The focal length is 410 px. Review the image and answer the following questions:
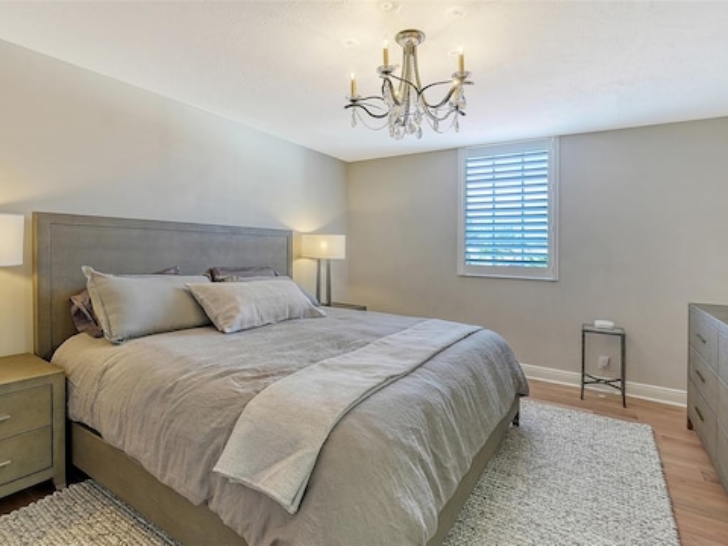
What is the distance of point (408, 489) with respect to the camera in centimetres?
124

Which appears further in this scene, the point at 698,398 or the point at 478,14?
the point at 698,398

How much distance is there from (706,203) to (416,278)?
2.49 meters

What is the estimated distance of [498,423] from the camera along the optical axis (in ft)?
7.21

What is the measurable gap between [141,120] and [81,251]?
1004 mm

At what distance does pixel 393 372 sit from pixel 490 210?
290 centimetres

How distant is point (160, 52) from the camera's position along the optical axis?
7.39ft

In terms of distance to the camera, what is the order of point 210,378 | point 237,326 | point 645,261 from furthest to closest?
point 645,261
point 237,326
point 210,378

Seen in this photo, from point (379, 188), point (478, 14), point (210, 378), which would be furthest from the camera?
point (379, 188)

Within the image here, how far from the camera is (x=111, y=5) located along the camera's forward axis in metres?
1.82

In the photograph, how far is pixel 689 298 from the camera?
3391 mm

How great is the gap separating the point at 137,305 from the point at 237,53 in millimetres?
1497

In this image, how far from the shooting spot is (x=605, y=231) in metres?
3.66

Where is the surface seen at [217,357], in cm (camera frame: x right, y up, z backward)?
(-67, -38, -186)

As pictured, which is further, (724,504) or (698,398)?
(698,398)

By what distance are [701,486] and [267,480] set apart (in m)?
2.32

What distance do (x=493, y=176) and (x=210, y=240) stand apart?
2.72 m

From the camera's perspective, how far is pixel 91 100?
253cm

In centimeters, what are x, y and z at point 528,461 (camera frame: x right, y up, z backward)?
(93, -108, -241)

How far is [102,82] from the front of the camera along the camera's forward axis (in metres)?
2.58

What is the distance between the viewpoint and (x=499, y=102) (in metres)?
3.00

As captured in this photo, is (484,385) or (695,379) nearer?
(484,385)

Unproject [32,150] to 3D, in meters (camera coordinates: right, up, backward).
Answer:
(-1.89, 0.70, -2.28)
